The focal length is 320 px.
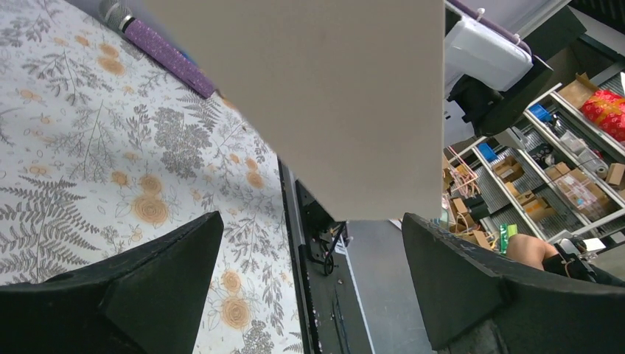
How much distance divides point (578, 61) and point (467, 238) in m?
2.665

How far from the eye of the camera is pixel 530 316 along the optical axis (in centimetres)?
6.1

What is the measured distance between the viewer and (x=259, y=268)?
475mm

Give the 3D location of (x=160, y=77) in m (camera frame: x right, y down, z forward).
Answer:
(-0.289, -0.192, 0.591)

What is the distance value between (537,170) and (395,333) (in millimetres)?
3763

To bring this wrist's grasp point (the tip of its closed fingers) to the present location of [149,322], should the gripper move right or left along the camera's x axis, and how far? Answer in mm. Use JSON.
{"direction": "left", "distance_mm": 42}

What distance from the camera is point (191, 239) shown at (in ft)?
0.369

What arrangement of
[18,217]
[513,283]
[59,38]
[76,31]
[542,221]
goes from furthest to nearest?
[542,221]
[76,31]
[59,38]
[18,217]
[513,283]

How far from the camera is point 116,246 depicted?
0.350 m

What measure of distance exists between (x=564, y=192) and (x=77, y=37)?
159.06 inches

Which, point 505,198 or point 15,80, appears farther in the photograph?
point 505,198

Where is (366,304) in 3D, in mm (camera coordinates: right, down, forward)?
(100, 237, 600)

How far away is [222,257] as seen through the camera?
1.447ft

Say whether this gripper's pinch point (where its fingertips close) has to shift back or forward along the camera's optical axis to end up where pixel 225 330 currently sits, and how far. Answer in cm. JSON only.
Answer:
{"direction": "forward", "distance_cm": 23.1}

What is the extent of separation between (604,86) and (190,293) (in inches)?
190.54

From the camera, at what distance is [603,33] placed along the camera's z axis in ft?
12.064

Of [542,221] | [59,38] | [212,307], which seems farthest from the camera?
[542,221]

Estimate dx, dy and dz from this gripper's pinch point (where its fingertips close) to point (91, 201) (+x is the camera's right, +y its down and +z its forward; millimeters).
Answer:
(-254, 6, 211)

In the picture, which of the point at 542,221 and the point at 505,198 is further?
the point at 505,198

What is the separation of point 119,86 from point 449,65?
0.491 meters

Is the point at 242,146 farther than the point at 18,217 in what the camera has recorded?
Yes

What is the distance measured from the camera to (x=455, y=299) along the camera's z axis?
94mm

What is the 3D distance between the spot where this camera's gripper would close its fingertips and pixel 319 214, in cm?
46.6

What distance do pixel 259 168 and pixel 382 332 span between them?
39.0cm

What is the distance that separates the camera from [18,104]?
14.60 inches

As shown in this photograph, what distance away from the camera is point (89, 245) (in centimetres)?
33.2

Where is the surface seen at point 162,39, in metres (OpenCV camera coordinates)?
(-0.286, -0.266, 0.594)
